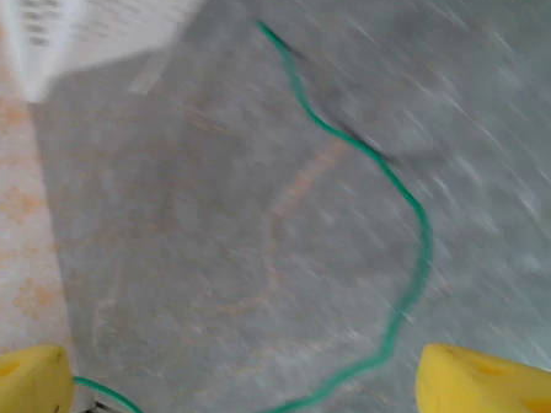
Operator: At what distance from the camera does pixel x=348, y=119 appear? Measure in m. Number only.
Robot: 0.234
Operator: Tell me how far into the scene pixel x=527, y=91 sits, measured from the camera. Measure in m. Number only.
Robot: 0.172
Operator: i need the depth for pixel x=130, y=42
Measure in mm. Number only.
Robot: 299
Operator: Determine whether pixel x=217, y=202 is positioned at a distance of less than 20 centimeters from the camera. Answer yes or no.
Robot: no
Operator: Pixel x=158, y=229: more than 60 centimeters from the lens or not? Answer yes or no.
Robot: no
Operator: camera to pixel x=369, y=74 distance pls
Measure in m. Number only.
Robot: 0.220
